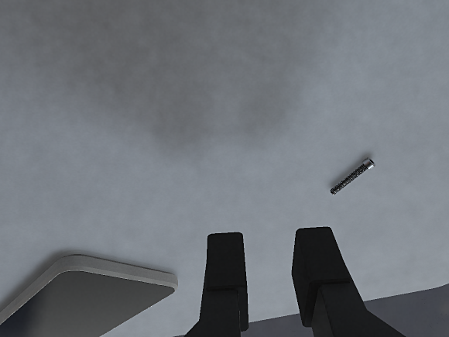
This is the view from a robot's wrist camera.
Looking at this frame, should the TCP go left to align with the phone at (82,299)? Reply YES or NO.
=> YES
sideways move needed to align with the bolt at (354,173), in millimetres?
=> right: 43
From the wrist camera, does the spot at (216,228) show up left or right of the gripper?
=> left
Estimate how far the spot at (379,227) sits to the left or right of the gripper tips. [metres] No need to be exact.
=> right: 0.08
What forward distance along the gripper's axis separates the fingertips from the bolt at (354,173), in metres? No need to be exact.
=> 0.04
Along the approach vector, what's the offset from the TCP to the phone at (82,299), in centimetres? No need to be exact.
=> 3
